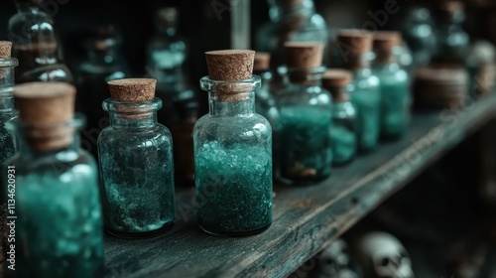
**Question:** I need the width of the teal granular substance at 137,184. Give it in centimetres. Round it.
**Answer:** 4cm wide.

**Question:** How wide do my fingers need to spread to hold the small glass vial at 233,149 (centimetres)? Round it.
**Answer:** The small glass vial at 233,149: about 4cm.

**Question:** Please check if the green powder inside bottle at 233,188's width goes beyond 7cm.
**Answer:** no

**Question:** how far is it the small glass vial at 233,149 to the bottle mouth at 230,85
Give it in centimetres. Round it.
**Answer:** It's about 3cm.

**Question:** If you measured from the camera, would the small glass vial at 233,149 or the cork stopper at 47,113 be closer?
**Answer:** Going with the cork stopper.

**Question:** What's the span of the teal granular substance at 137,184 along its longest direction (centimetres)? Round it.
**Answer:** Looks like 5cm.

